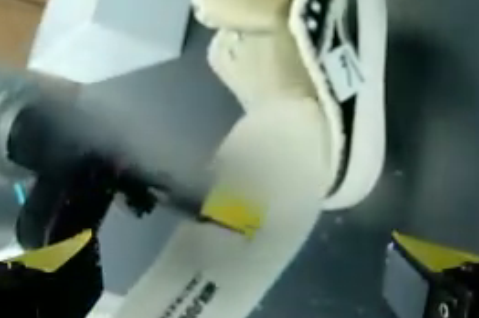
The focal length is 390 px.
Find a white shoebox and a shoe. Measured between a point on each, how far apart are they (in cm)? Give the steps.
White shoebox: at (117, 10), depth ≈ 47.6 cm
Shoe: at (300, 24), depth ≈ 24.1 cm
Offset in the image plane ≈ 21.4 cm
Depth offset = 47.6 - 24.1 = 23.5 cm
Straight-line distance = √(offset in the image plane² + depth offset²) = √(21.4² + 23.5²) = 31.8 cm
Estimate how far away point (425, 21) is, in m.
0.279
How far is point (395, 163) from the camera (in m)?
0.272
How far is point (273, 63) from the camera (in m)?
0.318
